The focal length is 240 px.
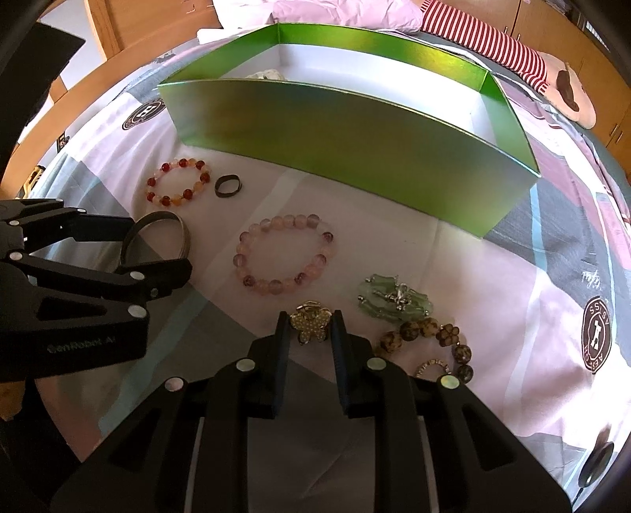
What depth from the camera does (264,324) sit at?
0.412 ft

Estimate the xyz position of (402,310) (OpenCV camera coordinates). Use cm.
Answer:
(4.6, 2.7, 11.5)

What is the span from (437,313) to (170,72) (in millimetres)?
473

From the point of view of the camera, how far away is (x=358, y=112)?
109 millimetres

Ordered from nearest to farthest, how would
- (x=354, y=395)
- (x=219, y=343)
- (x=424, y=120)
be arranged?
(x=354, y=395), (x=424, y=120), (x=219, y=343)

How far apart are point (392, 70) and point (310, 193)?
0.216m

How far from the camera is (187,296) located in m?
0.132

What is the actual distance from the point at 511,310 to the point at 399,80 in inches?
10.89

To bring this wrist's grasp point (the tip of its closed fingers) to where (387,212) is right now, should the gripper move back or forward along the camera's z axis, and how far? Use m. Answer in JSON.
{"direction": "forward", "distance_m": 0.025}

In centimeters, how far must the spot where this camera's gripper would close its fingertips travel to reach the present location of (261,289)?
3.5

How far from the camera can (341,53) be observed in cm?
22.3

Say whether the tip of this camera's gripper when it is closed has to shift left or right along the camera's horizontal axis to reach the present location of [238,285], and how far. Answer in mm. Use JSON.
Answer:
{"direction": "left", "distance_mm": 43}

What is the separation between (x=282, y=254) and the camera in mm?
143

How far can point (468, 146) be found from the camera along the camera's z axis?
96 mm

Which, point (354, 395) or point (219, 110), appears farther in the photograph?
point (219, 110)

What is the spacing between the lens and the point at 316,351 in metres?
0.119

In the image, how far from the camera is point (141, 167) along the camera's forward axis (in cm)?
18.2

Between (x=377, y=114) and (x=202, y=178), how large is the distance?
0.133 metres

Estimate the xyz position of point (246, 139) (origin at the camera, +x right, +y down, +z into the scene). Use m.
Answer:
(-0.048, -0.087, 0.160)

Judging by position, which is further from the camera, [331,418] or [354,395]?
[331,418]

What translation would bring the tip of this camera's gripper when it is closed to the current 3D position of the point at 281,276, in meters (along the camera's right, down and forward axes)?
(-0.018, -0.026, 0.008)

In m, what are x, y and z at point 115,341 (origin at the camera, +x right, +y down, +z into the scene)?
(-0.063, 0.027, 0.055)

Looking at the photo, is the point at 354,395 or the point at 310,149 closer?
the point at 354,395

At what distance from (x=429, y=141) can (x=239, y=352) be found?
0.493 feet

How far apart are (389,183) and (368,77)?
20.5cm

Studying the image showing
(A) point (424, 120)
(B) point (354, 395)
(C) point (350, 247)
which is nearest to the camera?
(B) point (354, 395)

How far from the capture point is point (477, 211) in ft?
0.421
